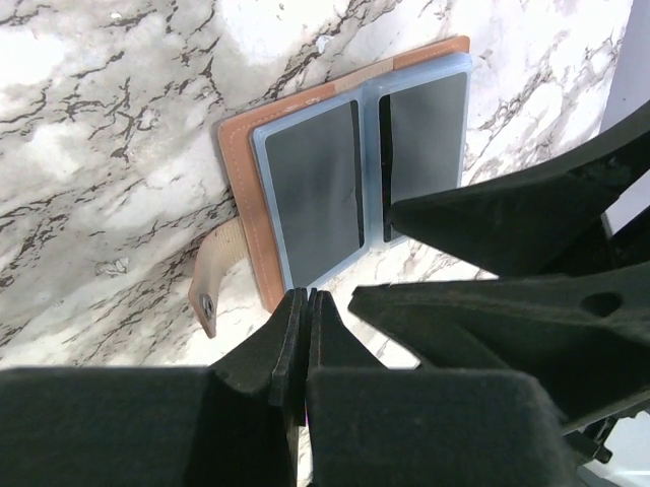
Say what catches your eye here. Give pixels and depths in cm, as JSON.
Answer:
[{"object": "studded strap", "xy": [208, 290], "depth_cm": 15.2}]

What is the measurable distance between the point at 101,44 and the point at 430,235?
149mm

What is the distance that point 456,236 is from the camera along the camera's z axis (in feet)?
0.617

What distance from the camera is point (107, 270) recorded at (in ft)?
0.478

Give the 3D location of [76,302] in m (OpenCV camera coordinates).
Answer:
(-0.091, 0.020, 0.143)

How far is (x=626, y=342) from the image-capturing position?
111 mm

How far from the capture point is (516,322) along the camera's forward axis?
123 millimetres

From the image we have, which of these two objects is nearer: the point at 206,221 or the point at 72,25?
the point at 72,25

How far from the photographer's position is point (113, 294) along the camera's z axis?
0.497 feet

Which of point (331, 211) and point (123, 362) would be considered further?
point (331, 211)

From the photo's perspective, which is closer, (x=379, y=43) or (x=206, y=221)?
(x=206, y=221)

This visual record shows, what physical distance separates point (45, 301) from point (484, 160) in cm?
29.0

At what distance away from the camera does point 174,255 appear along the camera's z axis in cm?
16.2

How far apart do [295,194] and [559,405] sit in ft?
0.414

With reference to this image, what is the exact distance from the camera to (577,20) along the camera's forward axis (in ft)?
1.031

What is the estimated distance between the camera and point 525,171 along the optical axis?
17.1 centimetres

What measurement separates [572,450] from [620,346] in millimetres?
297

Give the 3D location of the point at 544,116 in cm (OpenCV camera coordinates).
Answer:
(19.1, -11.7, 34.7)
